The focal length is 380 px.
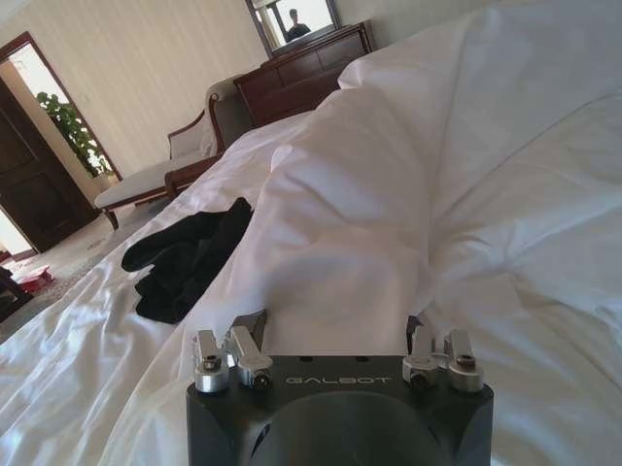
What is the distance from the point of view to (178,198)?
4.226ft

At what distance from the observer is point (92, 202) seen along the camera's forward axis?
16.549 feet

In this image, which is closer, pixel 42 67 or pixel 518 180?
pixel 518 180

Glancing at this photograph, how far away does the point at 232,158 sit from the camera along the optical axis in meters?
1.45

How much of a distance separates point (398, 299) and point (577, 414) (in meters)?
0.12

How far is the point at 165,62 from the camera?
3.73 metres

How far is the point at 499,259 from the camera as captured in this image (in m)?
0.34

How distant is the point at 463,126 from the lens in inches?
16.70

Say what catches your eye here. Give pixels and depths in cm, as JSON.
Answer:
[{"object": "clothes", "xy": [185, 257], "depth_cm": 61.8}]

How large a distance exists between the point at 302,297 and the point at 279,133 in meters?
1.36

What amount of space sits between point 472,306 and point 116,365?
1.502ft

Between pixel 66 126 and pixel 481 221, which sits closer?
pixel 481 221

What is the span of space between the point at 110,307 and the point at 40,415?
19.9 cm

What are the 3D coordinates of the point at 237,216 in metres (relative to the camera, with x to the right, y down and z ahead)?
(-0.115, -0.034, 0.654)

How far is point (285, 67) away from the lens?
3053 millimetres

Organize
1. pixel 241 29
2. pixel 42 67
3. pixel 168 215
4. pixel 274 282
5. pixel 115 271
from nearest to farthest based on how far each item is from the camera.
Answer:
pixel 274 282 < pixel 115 271 < pixel 168 215 < pixel 241 29 < pixel 42 67

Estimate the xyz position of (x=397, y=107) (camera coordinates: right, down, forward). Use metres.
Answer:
(0.103, -0.144, 0.423)

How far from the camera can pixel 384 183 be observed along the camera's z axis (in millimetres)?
274
